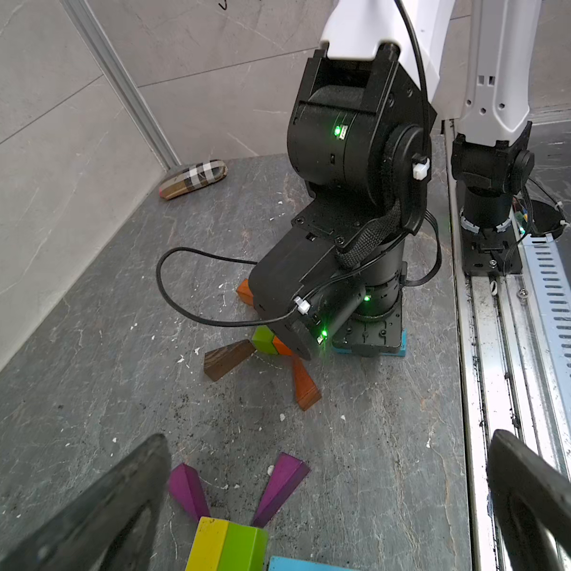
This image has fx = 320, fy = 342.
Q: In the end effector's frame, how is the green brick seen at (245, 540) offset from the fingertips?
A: 7.3 cm left, then 23.1 cm down, then 8.6 cm forward.
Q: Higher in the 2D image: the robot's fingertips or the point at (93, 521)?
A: The robot's fingertips.
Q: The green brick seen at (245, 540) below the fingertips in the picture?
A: Yep.
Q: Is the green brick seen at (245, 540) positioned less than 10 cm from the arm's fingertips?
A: Nope.
